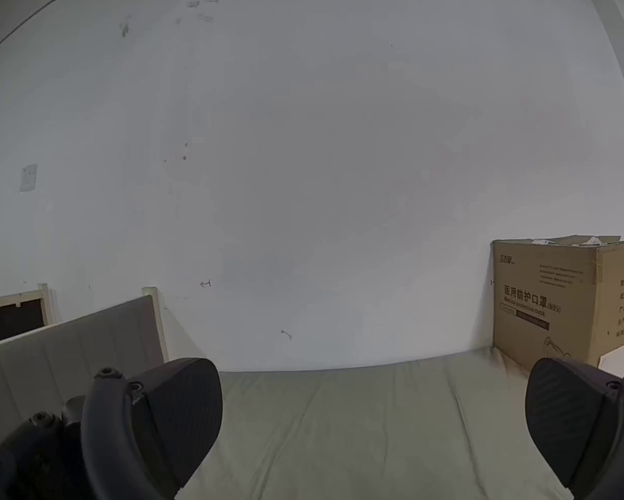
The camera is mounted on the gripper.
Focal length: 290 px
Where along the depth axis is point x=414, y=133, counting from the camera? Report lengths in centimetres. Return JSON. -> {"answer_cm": 111.5}
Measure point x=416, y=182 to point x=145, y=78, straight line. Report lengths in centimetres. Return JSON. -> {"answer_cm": 144.4}
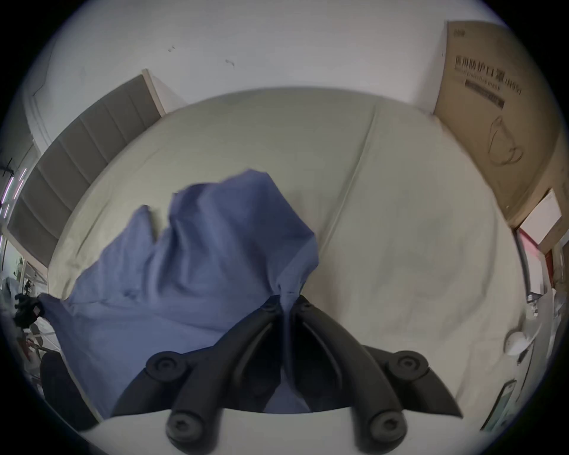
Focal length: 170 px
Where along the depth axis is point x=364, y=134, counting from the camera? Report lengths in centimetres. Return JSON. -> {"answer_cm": 26.0}
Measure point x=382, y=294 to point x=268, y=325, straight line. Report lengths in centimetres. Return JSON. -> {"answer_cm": 10.6}
